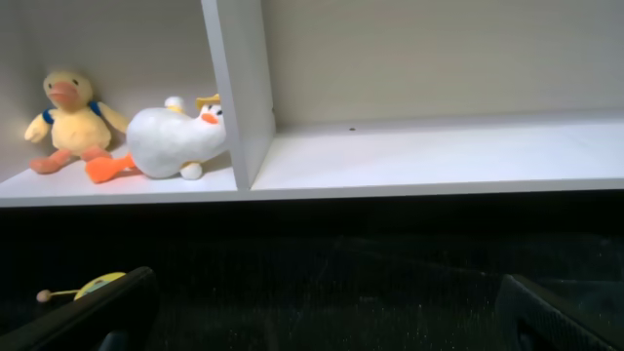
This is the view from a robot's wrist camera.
Q1. In gripper-forward terms, how far away is the yellow plush duck near (x=81, y=133) from the tips? Report lengths in cm. Roughly is fine. Tell me briefly.
A1. 31 cm forward.

Q2. Are my finger tips less than 55 cm off from the white plush duck near (x=176, y=140)?
A2. Yes

Q3. how far left-right is the yellow plush duck near (x=81, y=133) relative to the hand
Report lengths in cm. Roughly is fine. Tell me briefly.
A3. Estimate: 30 cm to the left.

